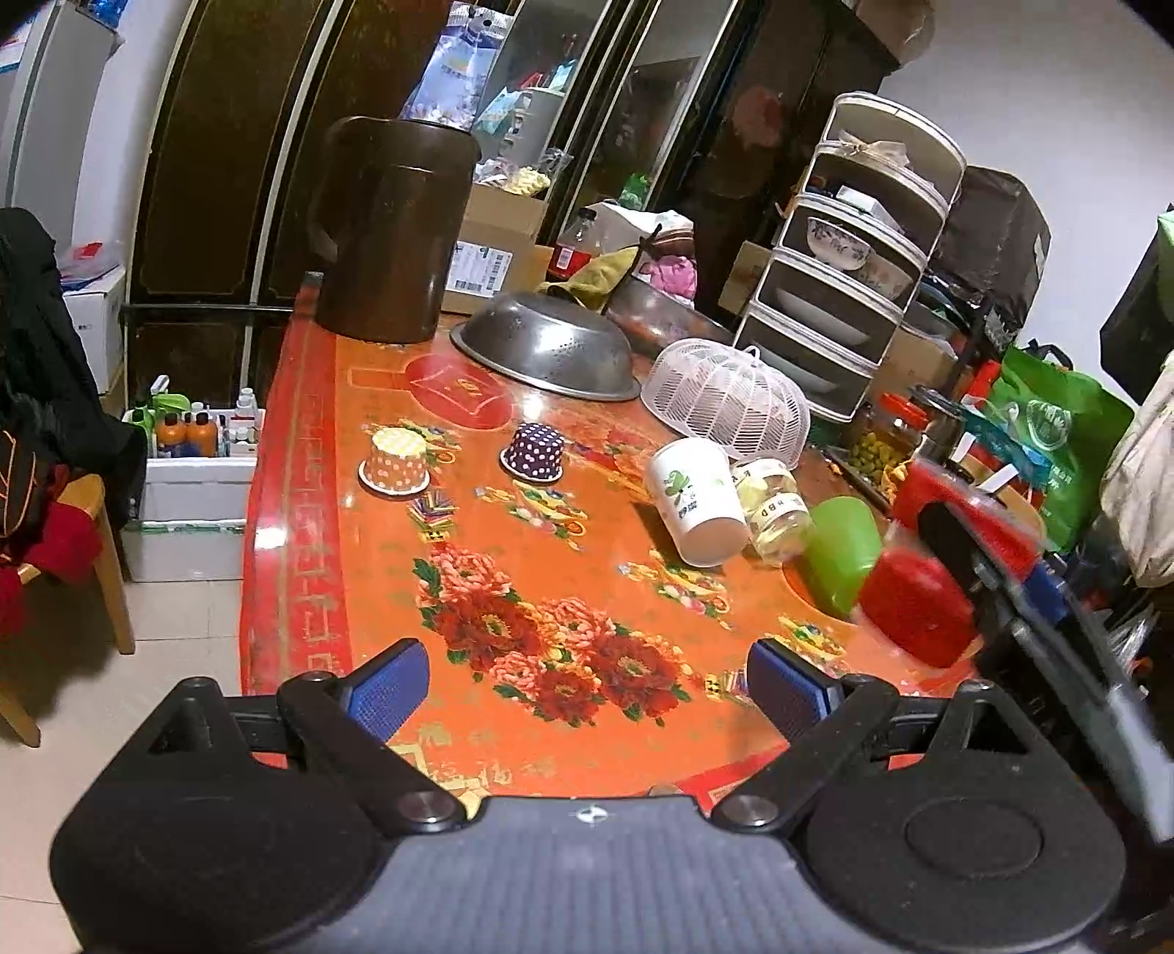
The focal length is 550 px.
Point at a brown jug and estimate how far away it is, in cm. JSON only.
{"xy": [388, 232], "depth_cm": 51.1}
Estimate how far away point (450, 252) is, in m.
0.58
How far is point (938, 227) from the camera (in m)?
0.64
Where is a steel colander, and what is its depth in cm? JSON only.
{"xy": [546, 353], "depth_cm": 61.4}
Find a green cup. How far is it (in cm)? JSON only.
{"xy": [841, 555], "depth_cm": 41.0}
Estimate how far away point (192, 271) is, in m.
0.86
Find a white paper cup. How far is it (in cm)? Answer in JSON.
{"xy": [694, 492], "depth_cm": 38.7}
